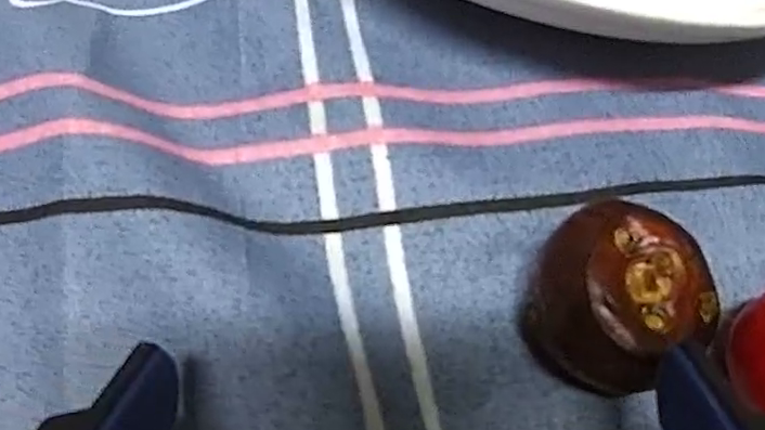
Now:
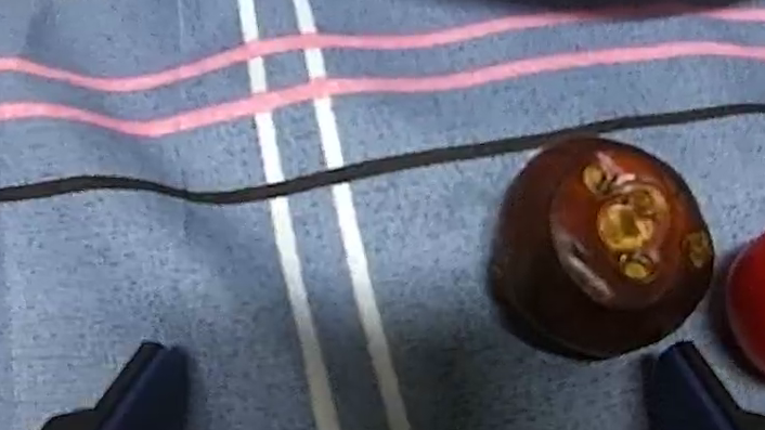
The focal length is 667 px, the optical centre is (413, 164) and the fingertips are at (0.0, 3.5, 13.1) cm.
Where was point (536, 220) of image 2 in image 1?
[573, 273]
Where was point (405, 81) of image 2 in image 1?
[454, 135]
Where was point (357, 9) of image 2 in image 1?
[409, 61]
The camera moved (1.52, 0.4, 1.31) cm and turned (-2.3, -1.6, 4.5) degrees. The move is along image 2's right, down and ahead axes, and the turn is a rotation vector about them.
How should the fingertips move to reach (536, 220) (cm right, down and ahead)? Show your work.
Same point in image 1: (573, 273)
Lens distortion: too large to triangulate
Estimated depth ≈ 11.3 cm
Right of the camera = (x - centre x) · depth / focal length = (536 - 413) · 11.3 / 667 = 2.1 cm
Down from the camera = (y - centre y) · depth / focal length = (220 - 164) · 11.3 / 667 = 0.9 cm
Offset = (right, down, depth) - fingertips = (2.1, 0.9, 11.3) - (0.0, 3.5, 13.1) = (2.1, -2.6, -1.8) cm
Would the fingertips close on that exact spot? no
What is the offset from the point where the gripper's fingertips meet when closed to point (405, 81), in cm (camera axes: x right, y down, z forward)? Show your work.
Same point in image 1: (454, 135)
Lens distortion: small
Corrected for the turn = (454, 135) rotated by (2.3, 1.6, -4.5) degrees = (469, 104)
Shift in x = 469 - 405 = 64 px
Pixels from centre = 469 - 413 = 56 px
Depth = (focal length · move right - pixels from centre · move ahead) / shift = (667 · 1.52 - 56 · 1.31) / 64 = (1013.84 - 73.36) / 64 = 940.48 / 64 = 14.7 cm
Right of the camera = (x - centre x) · depth / focal length = (405 - 413) · 14.7 / 667 = -0.2 cm
Down from the camera = (y - centre y) · depth / focal length = (81 - 164) · 14.7 / 667 = -1.8 cm
Offset = (right, down, depth) - fingertips = (-0.2, -1.8, 14.7) - (0.0, 3.5, 13.1) = (-0.2, -5.3, 1.6) cm
Would the fingertips close on that exact spot? no
